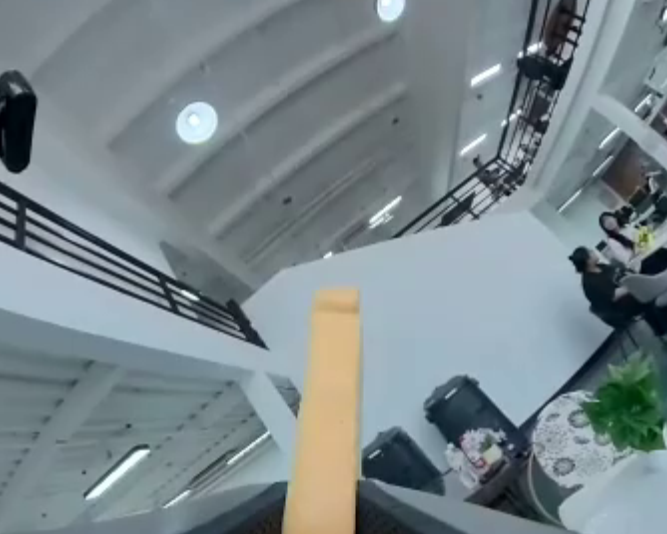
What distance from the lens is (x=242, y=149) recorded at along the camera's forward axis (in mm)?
5413

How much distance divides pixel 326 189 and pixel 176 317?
553.1 cm

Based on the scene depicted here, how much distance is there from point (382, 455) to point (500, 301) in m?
2.328

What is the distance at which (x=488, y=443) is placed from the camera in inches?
51.58

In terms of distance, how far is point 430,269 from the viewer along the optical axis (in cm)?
379.6

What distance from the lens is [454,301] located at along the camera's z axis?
354.1cm

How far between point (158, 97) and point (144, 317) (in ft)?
12.146

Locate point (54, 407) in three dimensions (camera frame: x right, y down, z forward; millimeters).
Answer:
(-2067, 918, 1553)

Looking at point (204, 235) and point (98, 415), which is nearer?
point (98, 415)

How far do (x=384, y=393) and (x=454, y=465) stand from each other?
202.4 centimetres

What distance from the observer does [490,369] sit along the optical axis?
3.105 meters

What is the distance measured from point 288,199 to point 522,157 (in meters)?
5.040

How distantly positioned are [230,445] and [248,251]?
4.274 metres

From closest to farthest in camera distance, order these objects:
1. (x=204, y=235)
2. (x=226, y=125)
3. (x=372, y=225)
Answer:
(x=226, y=125), (x=204, y=235), (x=372, y=225)

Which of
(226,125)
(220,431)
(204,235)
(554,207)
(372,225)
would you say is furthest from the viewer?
(372,225)

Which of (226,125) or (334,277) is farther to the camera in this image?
(226,125)

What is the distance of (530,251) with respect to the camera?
367.3cm

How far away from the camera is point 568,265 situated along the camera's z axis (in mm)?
3476

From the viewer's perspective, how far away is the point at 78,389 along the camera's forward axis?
158.6cm

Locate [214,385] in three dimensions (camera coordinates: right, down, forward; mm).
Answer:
(-1349, 1290, 3056)

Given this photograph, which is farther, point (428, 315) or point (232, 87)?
point (232, 87)

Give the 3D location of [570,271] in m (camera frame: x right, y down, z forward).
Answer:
(3.074, -0.079, 3.432)

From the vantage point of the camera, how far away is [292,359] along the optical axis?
3705 mm
